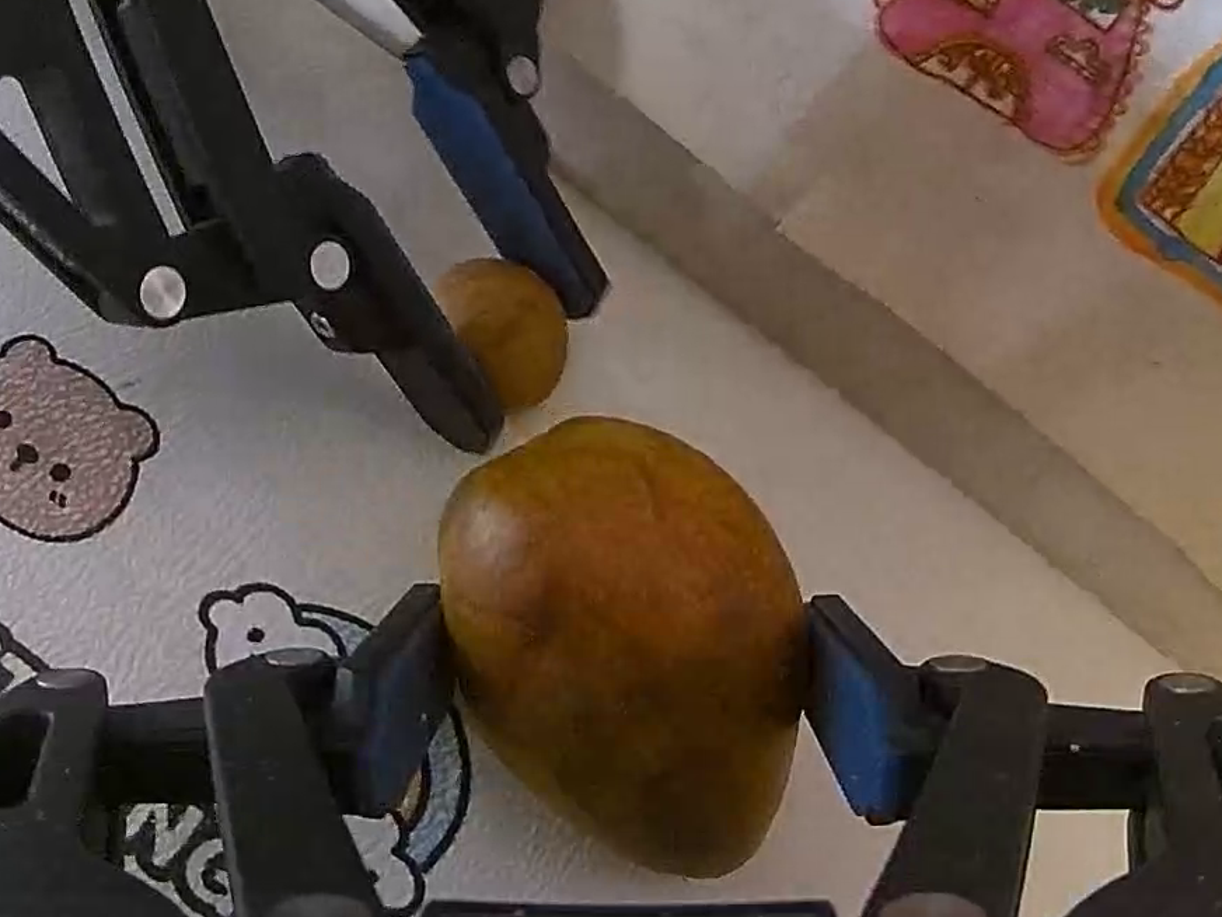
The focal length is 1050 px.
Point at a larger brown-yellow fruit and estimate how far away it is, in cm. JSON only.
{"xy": [618, 593], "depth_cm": 12.3}
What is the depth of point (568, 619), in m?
0.12
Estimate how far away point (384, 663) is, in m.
0.11
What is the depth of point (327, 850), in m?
0.06
